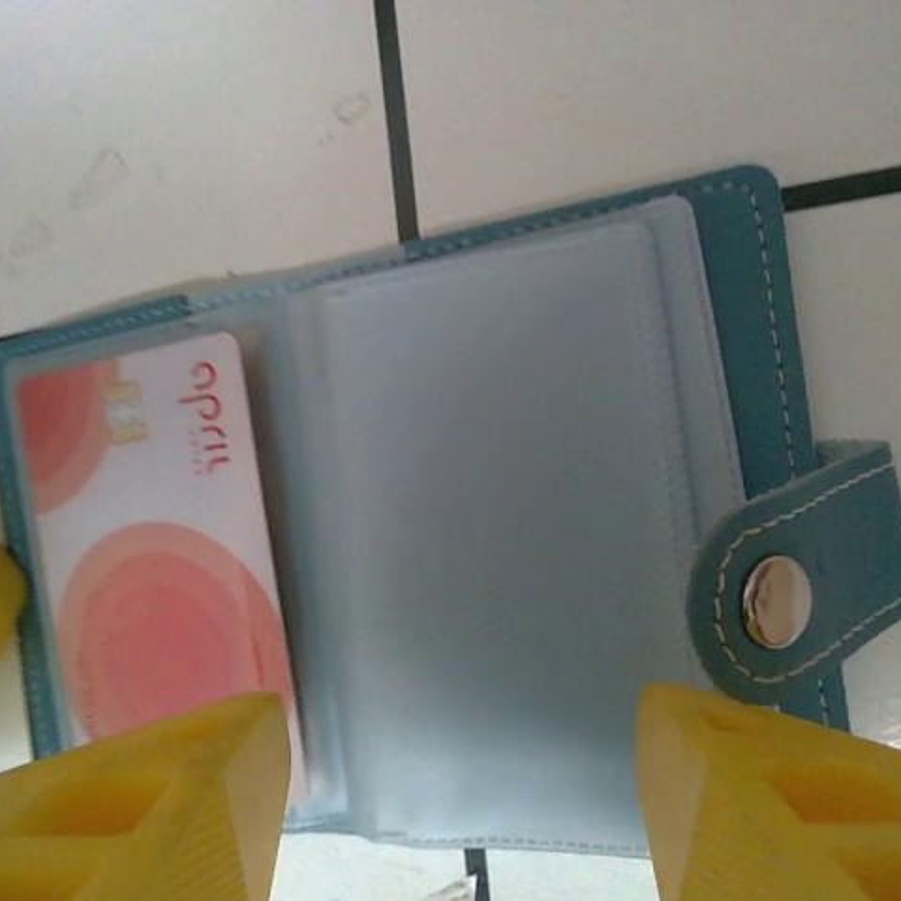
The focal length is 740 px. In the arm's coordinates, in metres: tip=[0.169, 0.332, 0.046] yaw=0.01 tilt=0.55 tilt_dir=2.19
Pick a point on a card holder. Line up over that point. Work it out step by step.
Card holder: pixel (744, 338)
Going straight down, the gripper lands at: (515, 666)
Error right in the image ~ 0.035 m
Error up in the image ~ 0.052 m
Image right, in the arm's axes = (cos(yaw), sin(yaw)) = (cos(0.01), sin(0.01)) = (1.000, 0.010)
Image up, in the arm's axes = (-sin(yaw), cos(yaw)) = (-0.010, 1.000)
Move = error right * image right + error up * image up = 0.035 * (1.000, 0.010) + 0.052 * (-0.010, 1.000) = (0.034, 0.052) m
New position = tip + move = (0.169, 0.332) + (0.034, 0.052) = (0.203, 0.384) m
Length of the move = sqrt(0.034**2 + 0.052**2) = 0.062 m
Lined up already (within 0.02 m)? 0.062 >= 0.02, so no
